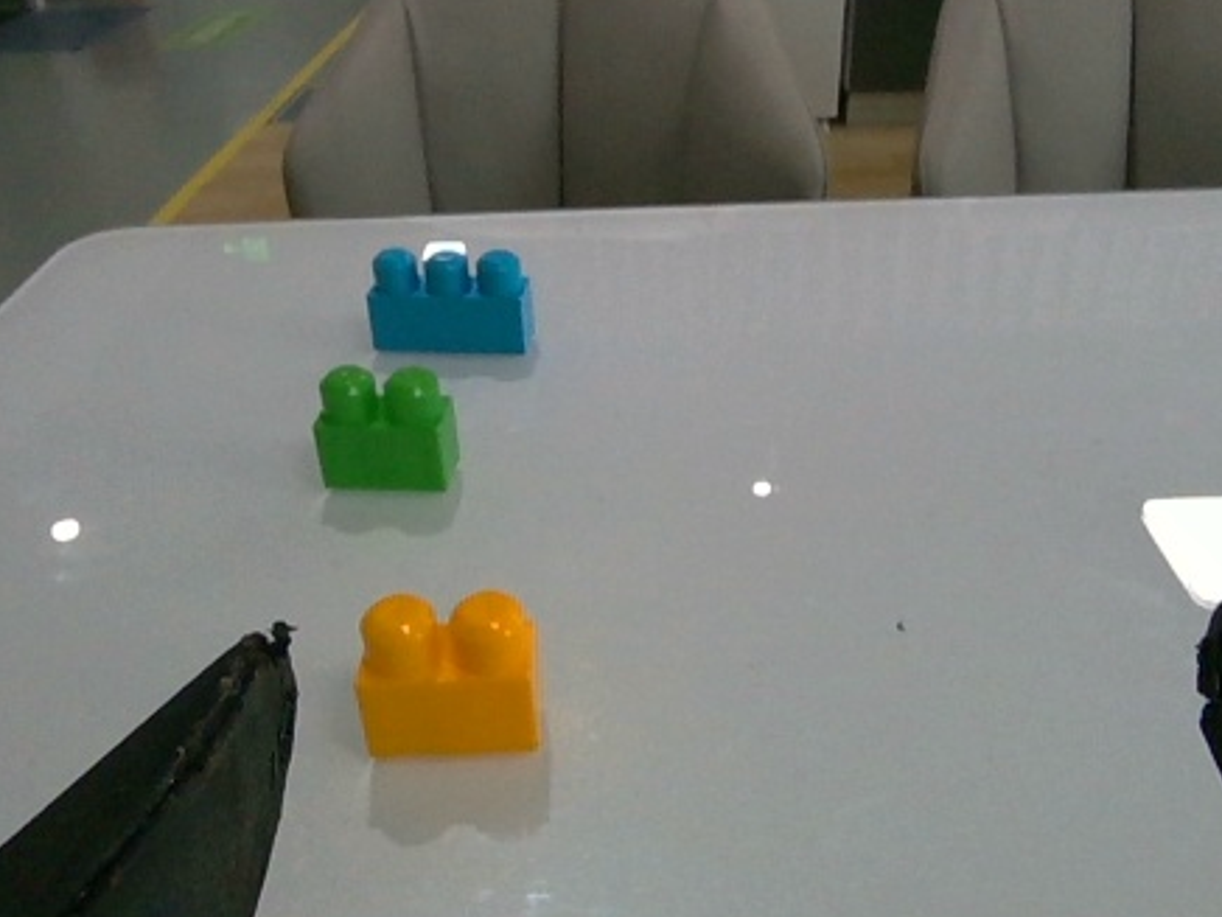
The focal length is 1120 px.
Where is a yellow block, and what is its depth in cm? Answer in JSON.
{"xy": [452, 674], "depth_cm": 39.6}
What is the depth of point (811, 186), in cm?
94.8
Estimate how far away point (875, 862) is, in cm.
37.3
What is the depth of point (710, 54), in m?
0.96
